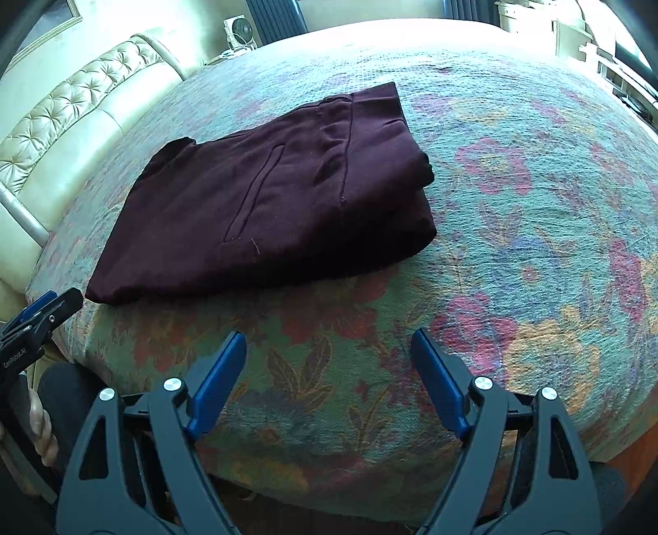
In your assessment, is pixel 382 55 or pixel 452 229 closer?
pixel 452 229

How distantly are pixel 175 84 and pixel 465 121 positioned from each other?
165.6cm

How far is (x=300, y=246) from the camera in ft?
0.413

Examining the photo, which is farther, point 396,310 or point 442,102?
point 442,102

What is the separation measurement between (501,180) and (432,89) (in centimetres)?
19.9

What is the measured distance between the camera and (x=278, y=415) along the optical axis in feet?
0.380

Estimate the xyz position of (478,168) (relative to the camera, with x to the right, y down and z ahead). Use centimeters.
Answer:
(12.1, -7.8, 16.6)

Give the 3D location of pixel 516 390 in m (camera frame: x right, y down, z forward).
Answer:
(0.096, 0.063, 0.089)

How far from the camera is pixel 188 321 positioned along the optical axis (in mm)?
161

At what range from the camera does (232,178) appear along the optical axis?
0.186 metres

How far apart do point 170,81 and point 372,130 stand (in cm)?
164.3

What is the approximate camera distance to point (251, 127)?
0.978ft

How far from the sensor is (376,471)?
90 mm

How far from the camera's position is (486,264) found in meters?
0.129

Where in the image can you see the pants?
(279, 193)

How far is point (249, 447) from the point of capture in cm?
10.9

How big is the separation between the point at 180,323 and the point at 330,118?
7.81 inches

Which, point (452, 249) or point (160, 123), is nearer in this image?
point (452, 249)
